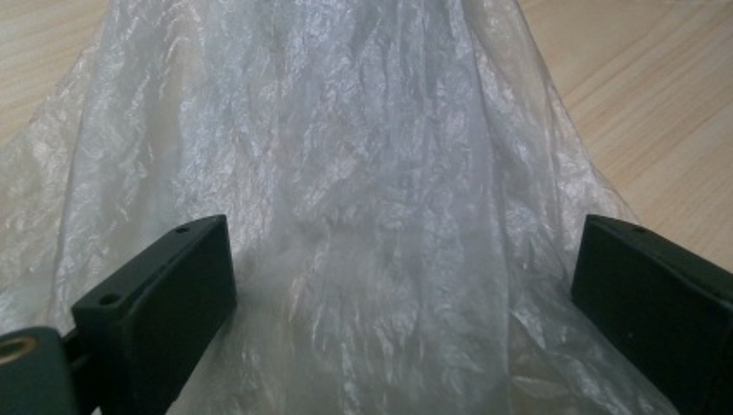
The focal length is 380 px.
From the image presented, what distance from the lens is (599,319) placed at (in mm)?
82

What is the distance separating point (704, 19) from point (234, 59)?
0.188 m

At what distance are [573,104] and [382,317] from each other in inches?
4.07

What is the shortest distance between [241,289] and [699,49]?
0.186 metres

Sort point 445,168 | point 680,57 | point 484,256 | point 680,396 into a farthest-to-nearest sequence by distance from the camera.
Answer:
1. point 680,57
2. point 445,168
3. point 484,256
4. point 680,396

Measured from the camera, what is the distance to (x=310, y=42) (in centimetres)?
14.4

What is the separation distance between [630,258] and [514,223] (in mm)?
38

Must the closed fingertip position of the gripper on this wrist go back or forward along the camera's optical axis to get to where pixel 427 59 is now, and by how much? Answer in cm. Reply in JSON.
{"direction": "forward", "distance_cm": 2.7}

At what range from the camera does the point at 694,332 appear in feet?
0.204

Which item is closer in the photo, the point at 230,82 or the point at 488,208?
the point at 488,208

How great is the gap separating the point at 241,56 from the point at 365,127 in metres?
0.058

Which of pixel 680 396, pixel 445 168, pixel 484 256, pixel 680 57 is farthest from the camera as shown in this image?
pixel 680 57

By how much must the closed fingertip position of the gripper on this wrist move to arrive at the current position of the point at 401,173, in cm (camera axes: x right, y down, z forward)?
(0.1, -1.8, 0.3)

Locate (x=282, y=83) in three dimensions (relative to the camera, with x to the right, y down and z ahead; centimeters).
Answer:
(-3.0, -4.5, 13.5)

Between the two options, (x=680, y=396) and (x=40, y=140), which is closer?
(x=680, y=396)

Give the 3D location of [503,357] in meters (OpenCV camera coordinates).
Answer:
(0.030, 0.033, 0.083)

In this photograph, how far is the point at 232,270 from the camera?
0.088 meters

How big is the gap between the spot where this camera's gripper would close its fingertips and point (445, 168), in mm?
25

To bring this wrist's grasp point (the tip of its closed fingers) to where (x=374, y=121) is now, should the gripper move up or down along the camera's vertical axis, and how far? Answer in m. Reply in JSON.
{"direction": "up", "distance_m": 0.036}

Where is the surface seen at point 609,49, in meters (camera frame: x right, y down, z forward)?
(0.094, -0.062, 0.144)

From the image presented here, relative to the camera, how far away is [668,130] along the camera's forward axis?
12.7 centimetres

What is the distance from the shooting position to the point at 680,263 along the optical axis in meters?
0.067

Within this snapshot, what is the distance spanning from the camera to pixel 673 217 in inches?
4.40

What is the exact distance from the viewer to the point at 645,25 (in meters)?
0.150

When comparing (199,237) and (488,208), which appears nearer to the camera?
(199,237)

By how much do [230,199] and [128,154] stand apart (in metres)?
0.045

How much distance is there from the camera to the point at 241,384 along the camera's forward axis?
0.269ft
